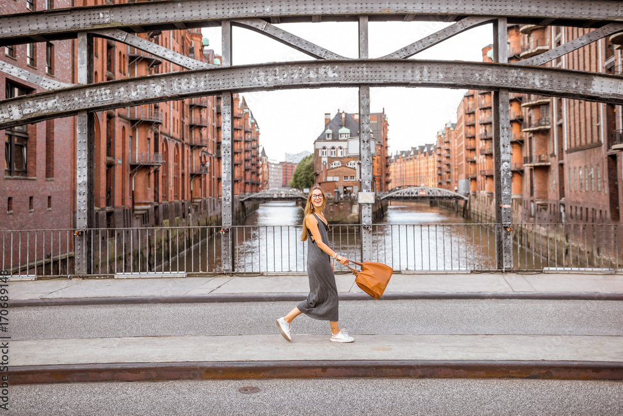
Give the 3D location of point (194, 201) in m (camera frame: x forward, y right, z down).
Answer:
(57.48, -13.99, -0.77)

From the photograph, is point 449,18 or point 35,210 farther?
point 35,210

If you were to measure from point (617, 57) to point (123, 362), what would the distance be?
94.7 feet

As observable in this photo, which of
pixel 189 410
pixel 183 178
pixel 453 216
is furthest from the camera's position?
pixel 453 216

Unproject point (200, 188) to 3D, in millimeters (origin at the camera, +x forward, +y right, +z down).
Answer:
(59632, -13880, -2394)

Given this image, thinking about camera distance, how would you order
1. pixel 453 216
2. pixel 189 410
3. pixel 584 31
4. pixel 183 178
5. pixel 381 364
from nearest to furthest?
pixel 189 410
pixel 381 364
pixel 584 31
pixel 183 178
pixel 453 216

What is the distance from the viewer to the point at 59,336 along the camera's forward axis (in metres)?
6.30

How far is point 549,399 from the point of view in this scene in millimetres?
4170

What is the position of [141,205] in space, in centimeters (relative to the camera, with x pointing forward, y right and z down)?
(3496, -1244, -19)

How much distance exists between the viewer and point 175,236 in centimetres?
3850

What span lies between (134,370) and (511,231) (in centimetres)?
863

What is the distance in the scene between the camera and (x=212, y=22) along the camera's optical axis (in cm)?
1080

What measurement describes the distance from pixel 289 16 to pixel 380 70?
232 centimetres

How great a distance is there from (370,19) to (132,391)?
9138mm

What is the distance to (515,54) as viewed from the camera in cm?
4407

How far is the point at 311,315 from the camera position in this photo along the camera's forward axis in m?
5.57

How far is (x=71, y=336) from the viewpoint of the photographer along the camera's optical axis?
6.30 metres

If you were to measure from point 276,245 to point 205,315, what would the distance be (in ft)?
89.3

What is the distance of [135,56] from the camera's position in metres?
34.5

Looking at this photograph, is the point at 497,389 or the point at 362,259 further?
the point at 362,259

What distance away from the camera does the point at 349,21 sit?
10955mm

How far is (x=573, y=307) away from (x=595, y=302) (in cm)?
71

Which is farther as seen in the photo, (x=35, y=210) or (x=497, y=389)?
(x=35, y=210)
